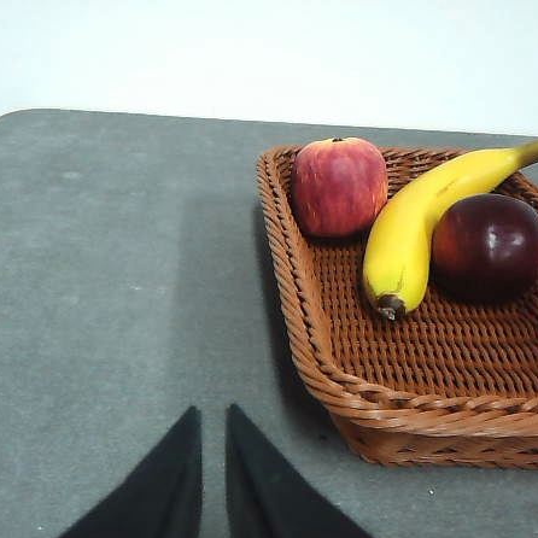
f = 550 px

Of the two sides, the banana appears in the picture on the right.
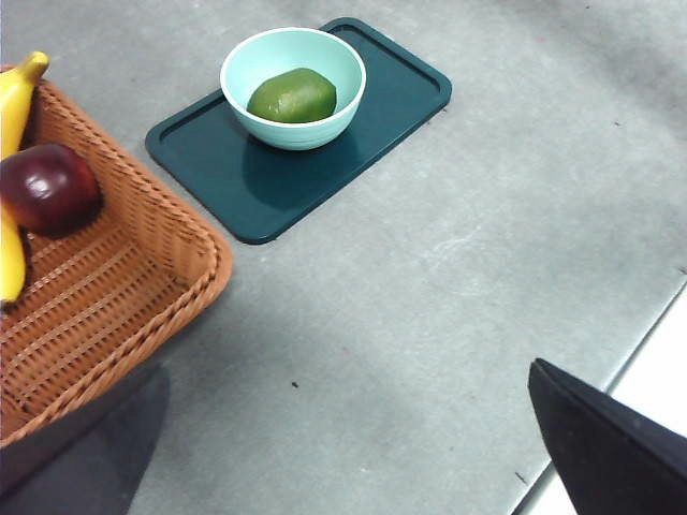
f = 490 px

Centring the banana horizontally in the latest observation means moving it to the right.
